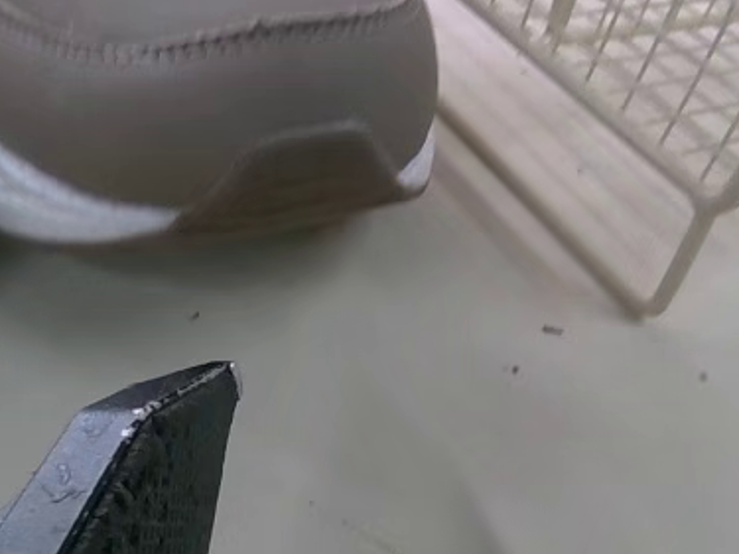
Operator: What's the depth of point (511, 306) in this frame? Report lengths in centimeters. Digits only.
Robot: 16.1
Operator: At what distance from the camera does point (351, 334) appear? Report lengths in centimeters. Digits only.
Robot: 14.8
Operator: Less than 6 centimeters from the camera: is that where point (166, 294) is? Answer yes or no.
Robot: no
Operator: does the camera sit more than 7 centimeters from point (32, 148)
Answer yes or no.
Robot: yes
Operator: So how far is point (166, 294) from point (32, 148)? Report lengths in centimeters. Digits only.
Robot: 3.3
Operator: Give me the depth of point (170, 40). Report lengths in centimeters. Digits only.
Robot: 12.8
